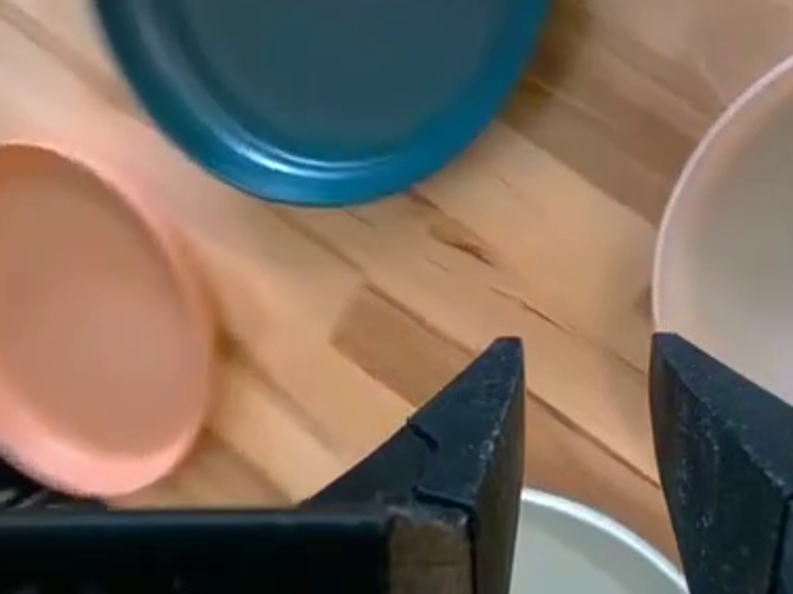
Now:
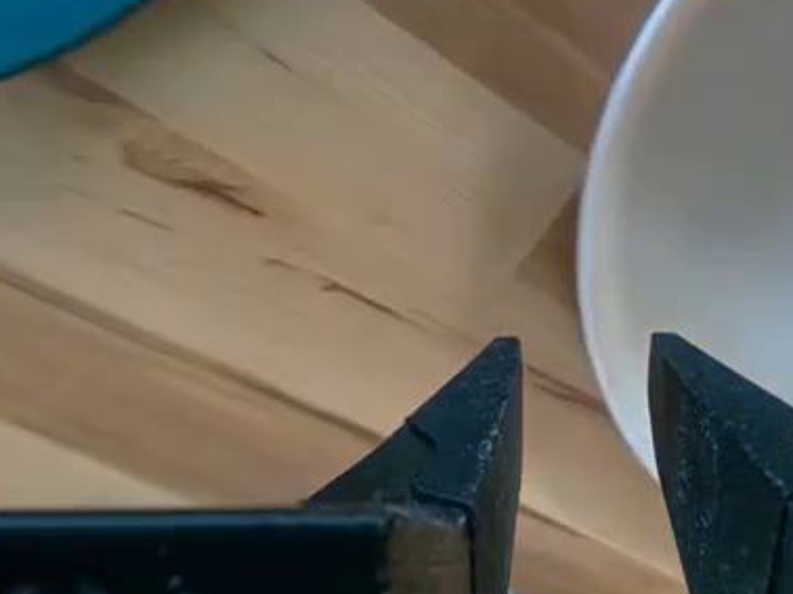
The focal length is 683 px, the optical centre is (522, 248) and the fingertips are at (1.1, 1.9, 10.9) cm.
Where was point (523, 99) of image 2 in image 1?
[637, 208]
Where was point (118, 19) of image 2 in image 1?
[437, 170]
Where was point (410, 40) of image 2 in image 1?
[576, 176]
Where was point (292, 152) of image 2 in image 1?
[511, 232]
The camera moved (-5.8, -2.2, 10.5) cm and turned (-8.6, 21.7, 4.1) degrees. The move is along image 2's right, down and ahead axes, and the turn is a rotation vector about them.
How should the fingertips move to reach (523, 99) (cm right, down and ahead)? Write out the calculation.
Same point in image 1: (637, 208)
Lens distortion: small
With the camera's turn undone = (637, 208) rotated by (8.6, -21.7, -4.1) degrees = (367, 102)
Parallax in x = 367 − 523 = -156 px
Pixels from centre = 367 − 522 = -155 px
Depth = (focal length × move right − pixels from centre × move ahead) / parallax = (683 × (-5.8) − (-155) × 10.5) / (-156) = (-3961.4 − (-1627.5)) / (-156) = -2333.9 / (-156) = 15.0 cm
Right of the camera = (x − centre x) × depth / focal length = (523 − 522) × 15.0 / 683 = 0.0 cm
Down from the camera = (y − centre y) × depth / focal length = (99 − 248) × 15.0 / 683 = -3.3 cm
Offset = (right, down, depth) − fingertips = (0.0, -3.3, 15.0) − (1.1, 1.9, 10.9) = (-1.1, -5.2, 4.1) cm
Would closing now pinch that exact spot? no
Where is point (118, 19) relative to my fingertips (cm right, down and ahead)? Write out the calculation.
Same point in image 1: (437, 170)
Lens distortion: small
With the camera's turn undone = (437, 170) rotated by (8.6, -21.7, -4.1) degrees = (128, 62)
Parallax in y = 62 − 19 = 43 px
Pixels from centre = 62 − 248 = -186 px
Depth = (focal length × move down − pixels from centre × move ahead) / parallax = (683 × (-2.2) − (-186) × 10.5) / 43 = (-1502.6 − (-1953)) / 43 = 450.4 / 43 = 10.5 cm
Right of the camera = (x − centre x) × depth / focal length = (118 − 522) × 10.5 / 683 = -6.2 cm
Down from the camera = (y − centre y) × depth / focal length = (19 − 248) × 10.5 / 683 = -3.5 cm
Offset = (right, down, depth) − fingertips = (-6.2, -3.5, 10.5) − (1.1, 1.9, 10.9) = (-7.3, -5.4, -0.4) cm
Would closing now pinch that exact spot? no
